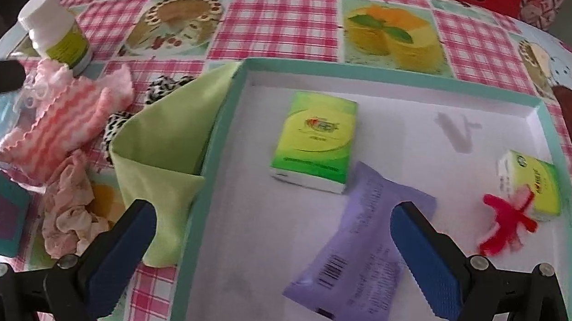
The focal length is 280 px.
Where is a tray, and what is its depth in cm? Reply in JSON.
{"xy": [256, 229], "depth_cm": 16.9}
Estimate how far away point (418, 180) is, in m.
0.179
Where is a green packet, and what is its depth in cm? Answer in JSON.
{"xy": [315, 143], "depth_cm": 17.5}
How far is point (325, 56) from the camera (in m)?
0.253
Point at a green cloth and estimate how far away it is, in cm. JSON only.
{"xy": [157, 151], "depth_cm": 17.0}
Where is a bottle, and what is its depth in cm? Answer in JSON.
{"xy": [56, 35], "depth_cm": 22.2}
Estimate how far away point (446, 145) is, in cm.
19.2
